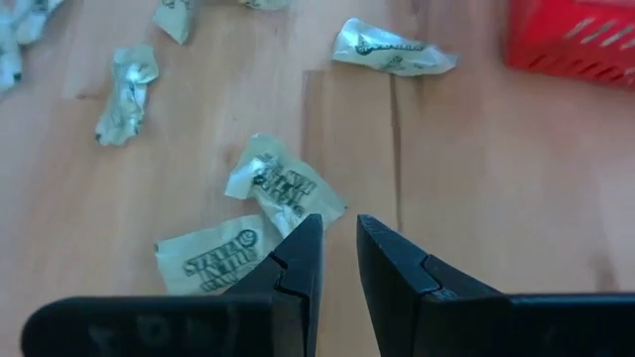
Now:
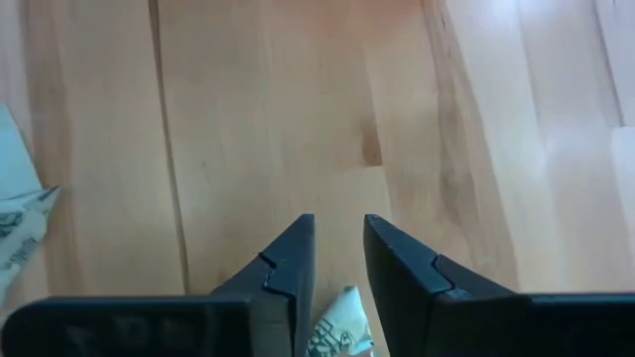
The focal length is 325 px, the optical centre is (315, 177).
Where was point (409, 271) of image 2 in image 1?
on the gripper
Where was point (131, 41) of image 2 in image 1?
[377, 163]
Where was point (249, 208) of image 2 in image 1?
hidden
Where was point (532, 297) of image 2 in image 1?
on the gripper
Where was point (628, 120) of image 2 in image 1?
out of view
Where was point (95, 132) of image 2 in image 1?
[344, 238]
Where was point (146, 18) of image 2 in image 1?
[390, 144]
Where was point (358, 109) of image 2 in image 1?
[590, 242]
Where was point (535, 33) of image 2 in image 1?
out of view
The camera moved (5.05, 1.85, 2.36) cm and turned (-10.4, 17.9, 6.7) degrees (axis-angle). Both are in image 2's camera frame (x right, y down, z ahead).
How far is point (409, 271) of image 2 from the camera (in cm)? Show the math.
In image 1: it moves with the camera, so can't triangulate
Depth: about 7.0 cm
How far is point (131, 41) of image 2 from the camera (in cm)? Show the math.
In image 1: (377, 163)
Lens distortion: small
Corrected for the turn = (377, 163) rotated by (10.4, -17.9, -6.7) degrees = (269, 102)
Shift in x = 269 - 131 = 138 px
Pixels from centre = 269 - 315 = -46 px
Depth = (focal length * move right - pixels from centre * move ahead) / shift = (325 * 5.05 - (-46) * 2.36) / 138 = (1641.25 - (-108.56)) / 138 = 1749.81 / 138 = 12.7 cm
